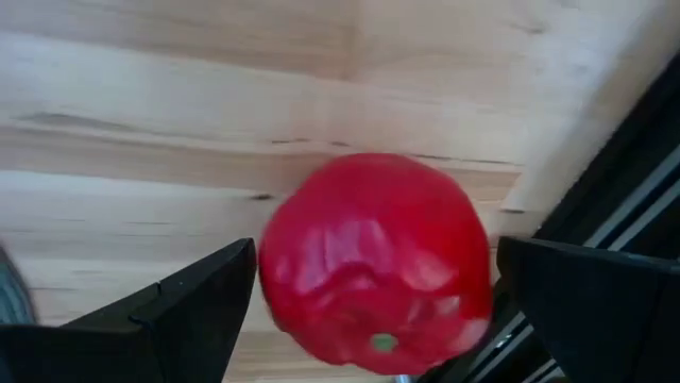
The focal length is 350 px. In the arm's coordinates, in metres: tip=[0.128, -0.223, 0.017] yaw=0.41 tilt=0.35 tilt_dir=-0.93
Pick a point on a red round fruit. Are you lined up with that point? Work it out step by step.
Red round fruit: at (374, 261)
Spot straight below the gripper: (380, 251)
Gap right in the picture: about -0.005 m
Gap up in the picture: about 0.018 m (measured in the arm's xy plane; from this camera angle, the point appears below the landing spot)
Picture right, in the arm's axes = (cos(yaw), sin(yaw)) = (cos(0.41), sin(0.41)) = (0.917, 0.399)
Picture up, in the arm's axes = (-sin(yaw), cos(yaw)) = (-0.399, 0.917)
Move = gap right * picture right + gap up * picture up = -0.005 * (0.917, 0.399) + 0.018 * (-0.399, 0.917) = (-0.012, 0.015) m
New position = tip + move = (0.128, -0.223) + (-0.012, 0.015) = (0.116, -0.208) m
Distance to move = sqrt((-0.012)^2 + 0.015^2) = 0.019 m
Lined up (within 0.02 m)? 0.019 < 0.02, so yes
